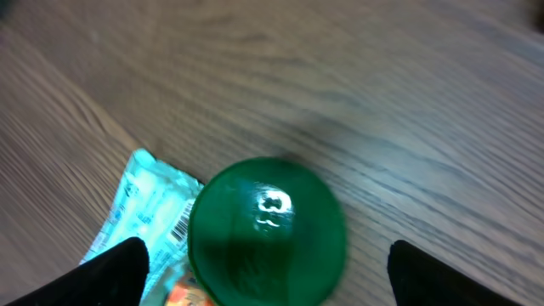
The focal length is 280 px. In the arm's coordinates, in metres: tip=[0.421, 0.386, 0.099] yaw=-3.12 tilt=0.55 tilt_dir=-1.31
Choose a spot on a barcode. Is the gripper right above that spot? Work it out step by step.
Barcode: at (178, 233)
Going straight down, the gripper lands at: (273, 245)
Offset right in the picture ≈ -0.069 m
Offset up in the picture ≈ -0.010 m, after correcting for the viewing angle (in raw pixels, the point is above the landing spot)
Picture right, in the arm's axes = (cos(yaw), sin(yaw)) = (cos(-3.12), sin(-3.12)) = (-1.000, -0.022)
Picture up, in the arm's axes = (-sin(yaw), cos(yaw)) = (0.022, -1.000)
Move = offset right · picture right + offset up · picture up = -0.069 · (-1.000, -0.022) + (-0.010) · (0.022, -1.000) = (0.069, 0.012) m
New position = tip + move = (0.421, 0.386) + (0.069, 0.012) = (0.490, 0.398) m
Length of the move = √(0.069² + 0.012²) = 0.070 m
Lined up (within 0.02 m)? 0.070 ≥ 0.02, so no
